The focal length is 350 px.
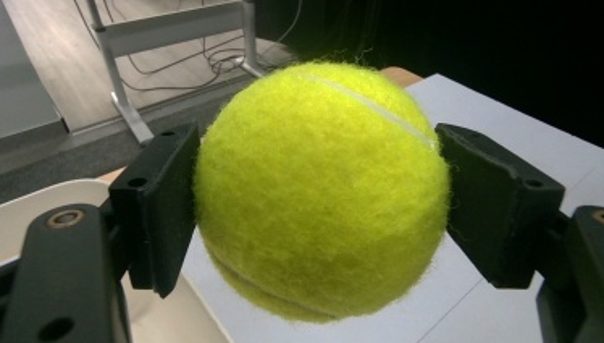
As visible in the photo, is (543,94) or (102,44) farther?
(102,44)

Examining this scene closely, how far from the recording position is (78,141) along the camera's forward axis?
1543 mm

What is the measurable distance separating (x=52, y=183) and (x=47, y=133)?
0.30 m

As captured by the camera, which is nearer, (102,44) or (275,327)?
(275,327)

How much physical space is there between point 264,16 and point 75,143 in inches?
48.70

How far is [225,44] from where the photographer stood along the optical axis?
2439 millimetres

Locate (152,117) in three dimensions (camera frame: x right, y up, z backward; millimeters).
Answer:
(-747, 270, -1733)

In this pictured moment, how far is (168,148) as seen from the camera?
8.7cm

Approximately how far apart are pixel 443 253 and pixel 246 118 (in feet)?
1.17

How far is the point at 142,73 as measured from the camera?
2.07 meters

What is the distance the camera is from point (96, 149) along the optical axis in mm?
1513

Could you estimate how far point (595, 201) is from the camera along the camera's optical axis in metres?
0.45

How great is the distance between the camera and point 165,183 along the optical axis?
7.7cm

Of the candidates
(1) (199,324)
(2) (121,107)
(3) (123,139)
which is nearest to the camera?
(1) (199,324)

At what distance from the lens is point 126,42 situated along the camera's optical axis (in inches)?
61.53

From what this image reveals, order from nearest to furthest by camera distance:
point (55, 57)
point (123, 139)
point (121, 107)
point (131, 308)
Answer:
point (131, 308) < point (123, 139) < point (121, 107) < point (55, 57)

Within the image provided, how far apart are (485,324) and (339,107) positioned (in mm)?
331

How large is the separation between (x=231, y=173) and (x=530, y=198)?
2.41 inches

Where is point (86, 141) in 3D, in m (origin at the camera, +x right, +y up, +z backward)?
(-0.971, 0.134, -1.547)

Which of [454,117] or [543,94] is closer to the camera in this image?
[454,117]

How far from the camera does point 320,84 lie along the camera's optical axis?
2.70 inches

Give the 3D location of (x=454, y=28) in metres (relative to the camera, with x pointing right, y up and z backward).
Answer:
(0.571, 0.535, -1.330)

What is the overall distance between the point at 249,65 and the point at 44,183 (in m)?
1.25
